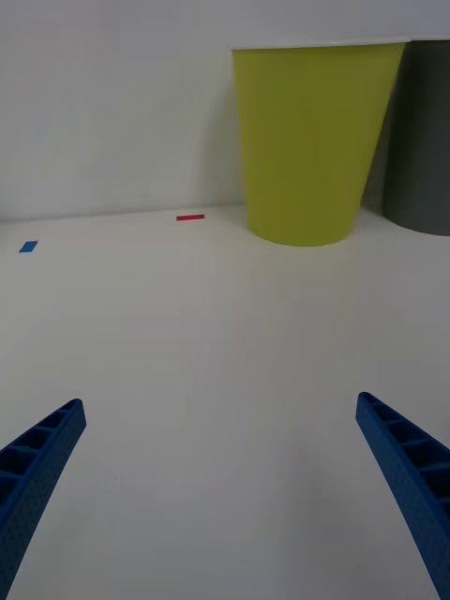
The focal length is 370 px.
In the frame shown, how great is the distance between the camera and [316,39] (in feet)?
1.64

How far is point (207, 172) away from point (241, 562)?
0.53 m

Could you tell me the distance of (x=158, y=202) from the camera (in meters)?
0.62

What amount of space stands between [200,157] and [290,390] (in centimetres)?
42.1

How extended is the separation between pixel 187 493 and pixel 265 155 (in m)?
0.38

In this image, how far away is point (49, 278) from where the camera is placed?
461 millimetres

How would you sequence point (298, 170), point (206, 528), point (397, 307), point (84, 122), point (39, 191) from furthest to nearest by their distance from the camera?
point (39, 191) > point (84, 122) > point (298, 170) > point (397, 307) > point (206, 528)

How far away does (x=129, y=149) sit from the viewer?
0.56 meters

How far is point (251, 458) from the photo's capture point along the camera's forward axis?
249 millimetres

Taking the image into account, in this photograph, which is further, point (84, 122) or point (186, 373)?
point (84, 122)

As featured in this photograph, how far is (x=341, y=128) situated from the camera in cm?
40.5

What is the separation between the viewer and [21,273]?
0.48m

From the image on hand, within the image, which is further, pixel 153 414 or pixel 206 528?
pixel 153 414

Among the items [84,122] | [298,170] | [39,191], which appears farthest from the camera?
[39,191]

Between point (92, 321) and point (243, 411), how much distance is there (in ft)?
0.64

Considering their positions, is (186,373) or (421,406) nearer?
(421,406)

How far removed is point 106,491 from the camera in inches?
9.25

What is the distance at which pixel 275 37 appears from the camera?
49.4cm

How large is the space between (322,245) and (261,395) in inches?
10.95

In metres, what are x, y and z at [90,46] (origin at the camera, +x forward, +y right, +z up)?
(0.483, -0.176, 0.338)

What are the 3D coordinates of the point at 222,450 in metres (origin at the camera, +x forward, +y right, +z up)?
(0.256, -0.001, -0.103)

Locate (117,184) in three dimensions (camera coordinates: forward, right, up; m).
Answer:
(0.595, -0.172, 0.191)

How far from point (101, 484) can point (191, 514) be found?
0.209ft
